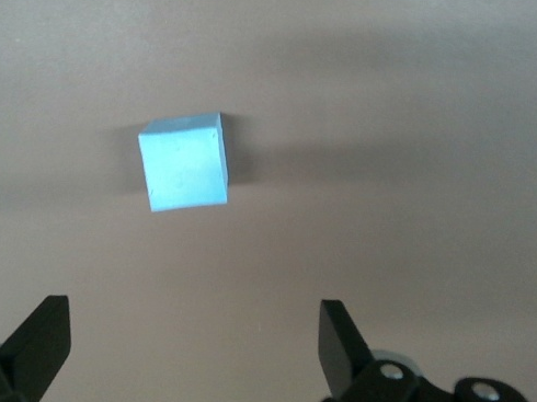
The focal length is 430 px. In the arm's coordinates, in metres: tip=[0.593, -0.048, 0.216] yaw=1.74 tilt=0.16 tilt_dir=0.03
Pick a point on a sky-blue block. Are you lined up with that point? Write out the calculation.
Sky-blue block: at (183, 162)
Where the gripper would land: (212, 193)
Error right in the picture ≈ -0.021 m
Error up in the picture ≈ 0.025 m
Picture right, in the arm's axes = (cos(yaw), sin(yaw)) = (cos(1.74), sin(1.74)) = (-0.168, 0.986)
Picture up, in the arm's axes = (-sin(yaw), cos(yaw)) = (-0.986, -0.168)
Move = error right * picture right + error up * picture up = -0.021 * (-0.168, 0.986) + 0.025 * (-0.986, -0.168) = (-0.021, -0.025) m
New position = tip + move = (0.593, -0.048) + (-0.021, -0.025) = (0.572, -0.073) m
Distance to move = sqrt((-0.021)^2 + (-0.025)^2) = 0.033 m
Lined up (within 0.02 m)? 0.033 >= 0.02, so no
